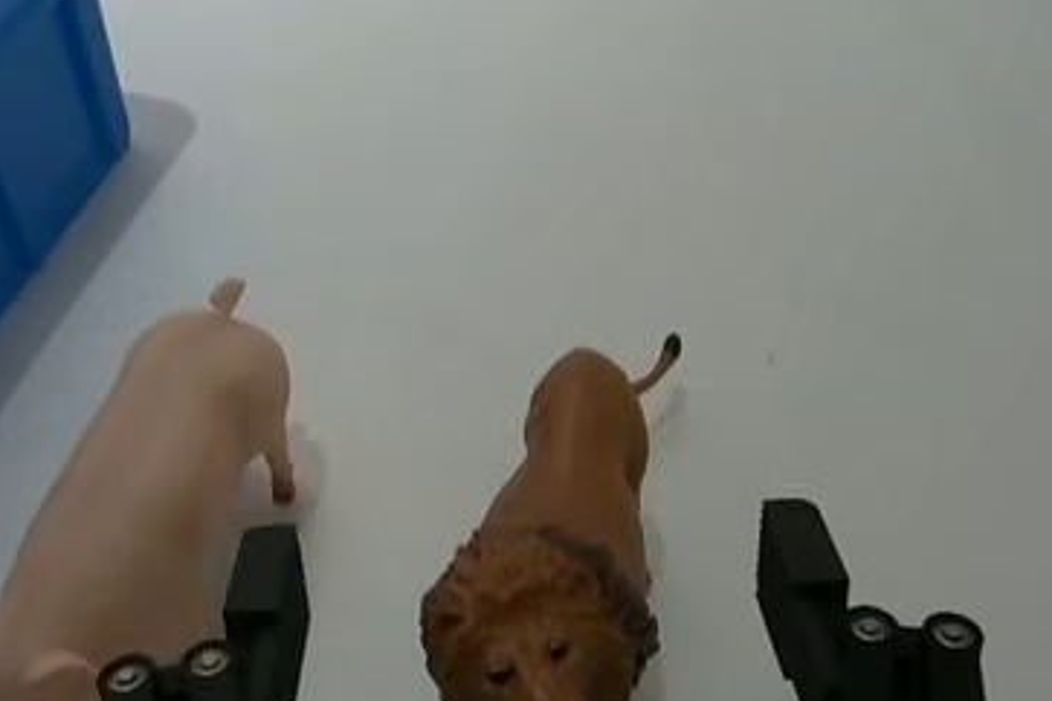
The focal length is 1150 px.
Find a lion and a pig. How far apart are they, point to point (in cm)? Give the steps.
Lion: at (560, 531), depth: about 16.5 cm
Pig: at (143, 531), depth: about 18.8 cm
Difference in the image plane: about 6.8 cm
Depth difference = 18.8 - 16.5 = 2.3 cm
Straight-line distance = sqrt(difference in the image plane^2 + depth difference^2) = sqrt(6.8^2 + 2.3^2) = 7.2 cm
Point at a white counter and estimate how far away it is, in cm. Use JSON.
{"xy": [1024, 137], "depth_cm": 32.9}
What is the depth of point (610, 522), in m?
0.170
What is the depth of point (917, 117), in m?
0.338
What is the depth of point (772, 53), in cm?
36.3
